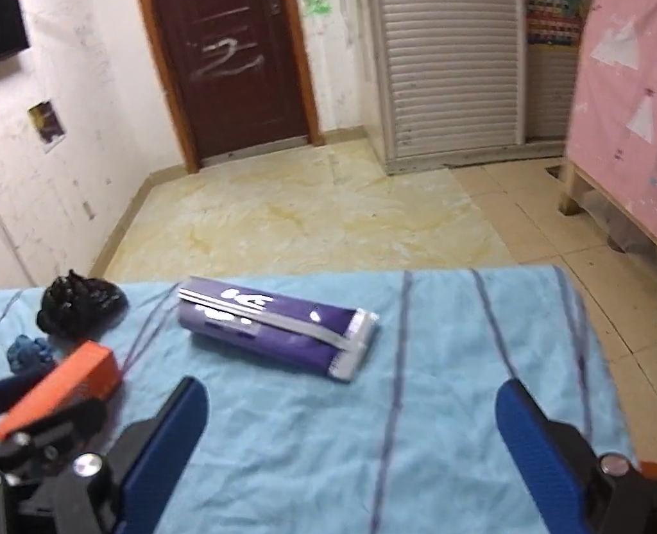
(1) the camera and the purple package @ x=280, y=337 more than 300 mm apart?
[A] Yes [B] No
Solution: [B]
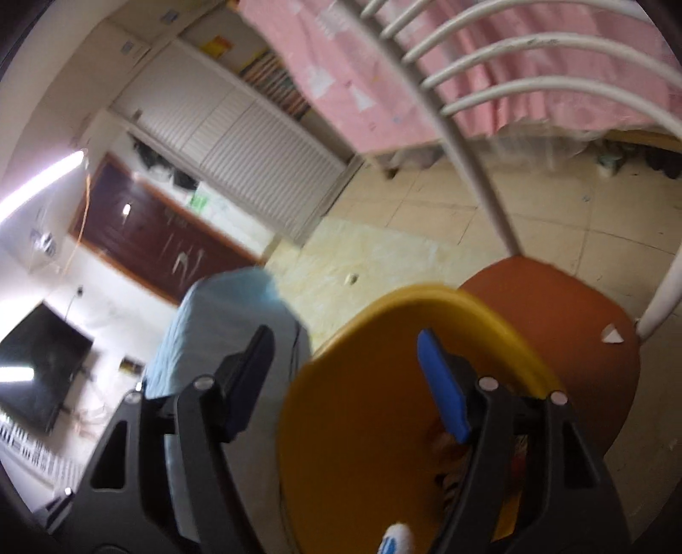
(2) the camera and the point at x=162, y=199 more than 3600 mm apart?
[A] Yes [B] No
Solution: [B]
